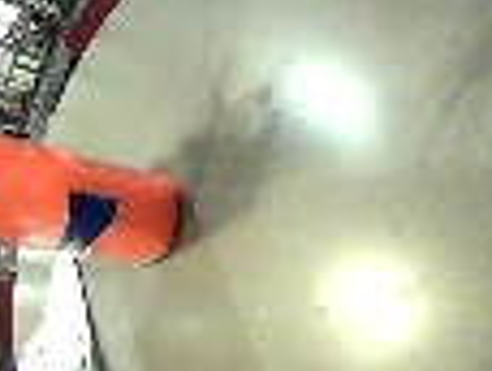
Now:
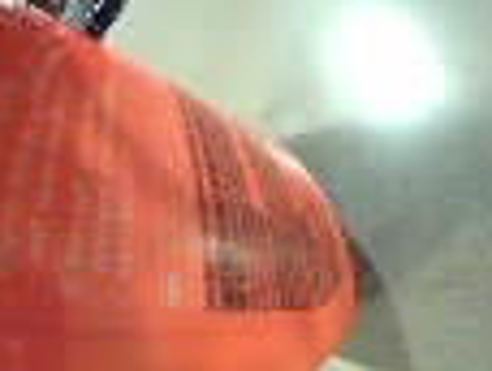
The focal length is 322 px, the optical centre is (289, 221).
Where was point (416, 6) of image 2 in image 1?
[125, 100]
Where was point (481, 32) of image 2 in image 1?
[137, 104]
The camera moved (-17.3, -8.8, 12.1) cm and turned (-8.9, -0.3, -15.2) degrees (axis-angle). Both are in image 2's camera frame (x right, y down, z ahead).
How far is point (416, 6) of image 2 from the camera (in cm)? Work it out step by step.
In image 1: (125, 100)
Lens distortion: too large to triangulate
Estimated depth ≈ 12.9 cm
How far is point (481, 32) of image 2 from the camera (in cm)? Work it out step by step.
In image 1: (137, 104)
Lens distortion: too large to triangulate
Estimated depth ≈ 10.9 cm
